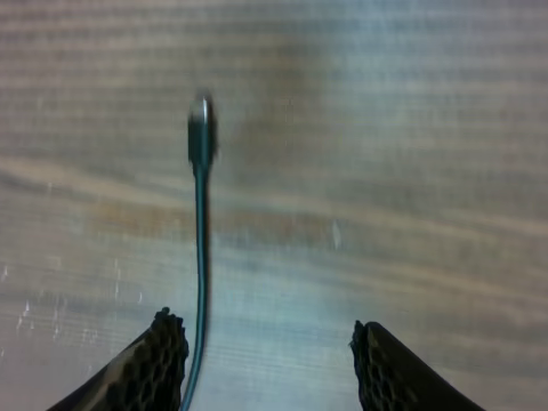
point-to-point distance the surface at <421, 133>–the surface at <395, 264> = 0.064 m
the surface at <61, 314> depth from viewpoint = 0.200 m
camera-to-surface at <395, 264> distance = 0.181 m
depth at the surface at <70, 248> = 0.186 m
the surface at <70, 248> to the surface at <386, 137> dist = 0.162 m
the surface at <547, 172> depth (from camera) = 0.163 m
